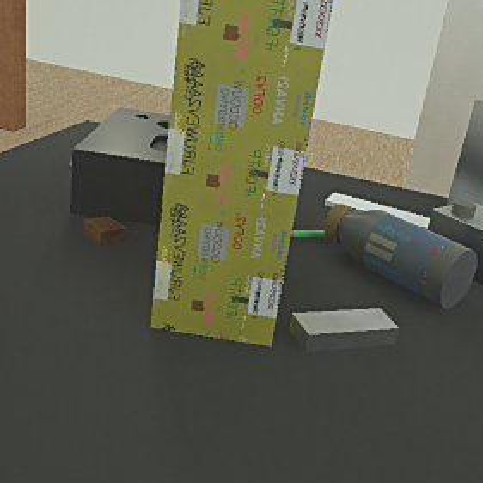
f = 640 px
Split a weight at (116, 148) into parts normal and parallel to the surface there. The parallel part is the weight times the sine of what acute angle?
2 degrees

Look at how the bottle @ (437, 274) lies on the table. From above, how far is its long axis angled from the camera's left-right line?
49 degrees

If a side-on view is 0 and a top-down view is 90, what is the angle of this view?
23 degrees

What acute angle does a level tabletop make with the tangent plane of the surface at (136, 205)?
90 degrees

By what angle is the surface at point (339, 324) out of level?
2 degrees

